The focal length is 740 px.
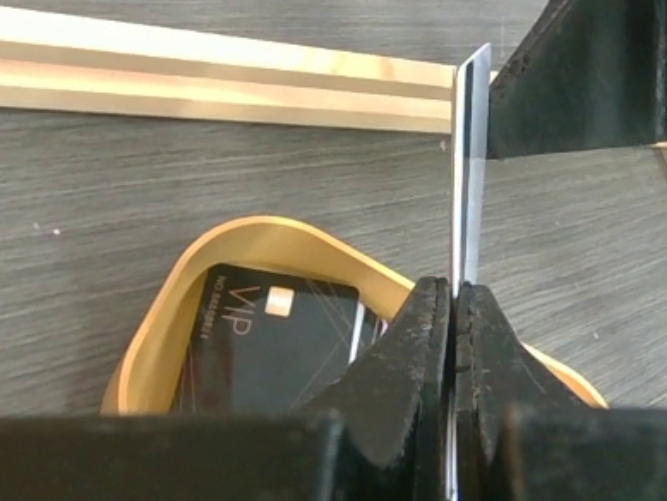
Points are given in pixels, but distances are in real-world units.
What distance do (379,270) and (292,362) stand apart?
1.76 inches

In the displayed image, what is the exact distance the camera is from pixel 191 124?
1.036ft

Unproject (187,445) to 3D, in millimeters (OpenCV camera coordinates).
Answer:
(-6, 9, 36)

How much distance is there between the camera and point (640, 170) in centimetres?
43.9

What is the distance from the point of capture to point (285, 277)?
0.279m

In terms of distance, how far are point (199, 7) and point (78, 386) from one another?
0.582 ft

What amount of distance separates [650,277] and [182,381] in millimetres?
272

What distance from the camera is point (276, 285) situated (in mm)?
276

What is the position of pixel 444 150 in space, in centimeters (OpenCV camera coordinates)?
(5.8, -5.1, 37.3)

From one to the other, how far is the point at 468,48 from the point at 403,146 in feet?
0.314

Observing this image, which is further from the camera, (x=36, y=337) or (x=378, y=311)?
(x=378, y=311)

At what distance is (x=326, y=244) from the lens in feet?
0.877

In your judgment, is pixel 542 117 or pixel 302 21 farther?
pixel 302 21

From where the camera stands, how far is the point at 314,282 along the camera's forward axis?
0.915 ft

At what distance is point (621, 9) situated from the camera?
7.50 inches

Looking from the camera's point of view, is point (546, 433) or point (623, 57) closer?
point (546, 433)

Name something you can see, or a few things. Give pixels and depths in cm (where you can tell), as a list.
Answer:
- oval tan tray (251,241): 26.5 cm
- silver credit card (468,177)

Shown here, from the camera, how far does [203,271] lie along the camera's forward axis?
0.264 metres
